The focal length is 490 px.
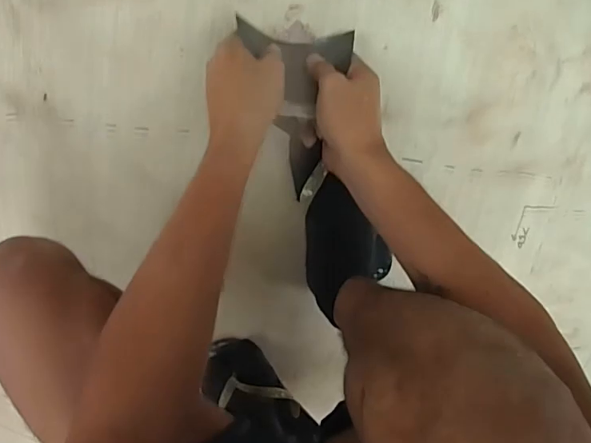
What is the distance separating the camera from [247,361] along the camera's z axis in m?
0.67

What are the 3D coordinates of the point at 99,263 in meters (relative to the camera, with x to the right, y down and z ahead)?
(-0.246, 0.057, 0.585)

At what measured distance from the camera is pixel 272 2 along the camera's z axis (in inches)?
18.28

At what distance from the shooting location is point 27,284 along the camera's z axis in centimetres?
34.8

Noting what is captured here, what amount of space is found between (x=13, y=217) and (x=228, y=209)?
1.146 ft

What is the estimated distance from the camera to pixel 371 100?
42.4 centimetres

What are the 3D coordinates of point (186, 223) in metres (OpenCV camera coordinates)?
(-0.078, 0.002, 0.344)

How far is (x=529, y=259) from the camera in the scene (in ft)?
2.19

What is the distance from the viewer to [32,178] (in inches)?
20.44

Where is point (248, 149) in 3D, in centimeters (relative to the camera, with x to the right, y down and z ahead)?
(-3.7, -5.6, 38.1)

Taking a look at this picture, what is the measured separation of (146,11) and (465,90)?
36.6cm

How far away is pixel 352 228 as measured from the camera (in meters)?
0.57

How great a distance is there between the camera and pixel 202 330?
1.131 ft

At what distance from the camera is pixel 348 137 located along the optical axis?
421mm
